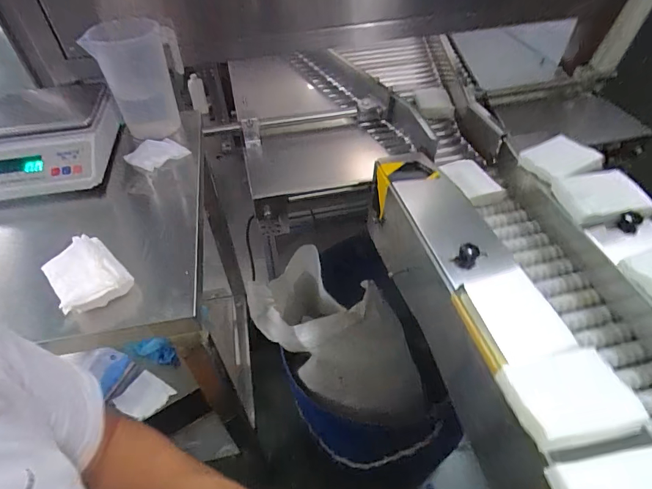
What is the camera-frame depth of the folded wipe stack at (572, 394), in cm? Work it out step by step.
Edges: (495, 375), (648, 418)
Physical span across the line of sight ≈ 14.2 cm
Apparent span = √((648 - 495)² + (418 - 375)²) = 159 px
Focal length ≈ 390 px
Distance from the camera = focal length × physical span / apparent span = 390 × 14.2 / 159 = 34.8 cm
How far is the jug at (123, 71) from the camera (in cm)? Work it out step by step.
Edges: (106, 21), (173, 134)
Physical span across the line of sight ≈ 22.6 cm
Apparent span = √((173 - 106)² + (134 - 21)²) = 131 px
Distance from the camera = focal length × physical span / apparent span = 390 × 22.6 / 131 = 67.3 cm
